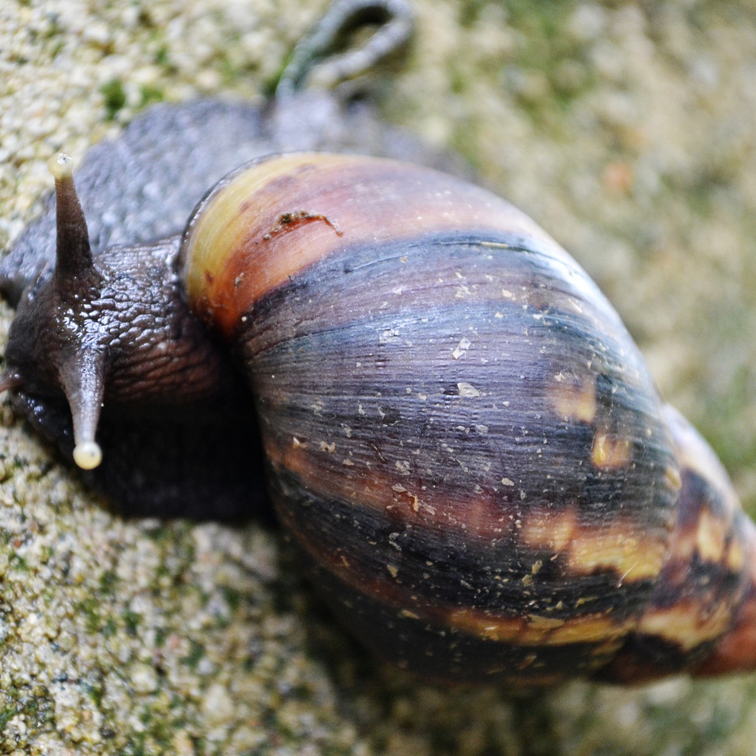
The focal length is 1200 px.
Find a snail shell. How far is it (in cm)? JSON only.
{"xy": [470, 431], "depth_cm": 11.1}
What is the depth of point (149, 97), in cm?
14.4
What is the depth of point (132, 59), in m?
0.14
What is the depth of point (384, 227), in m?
0.12
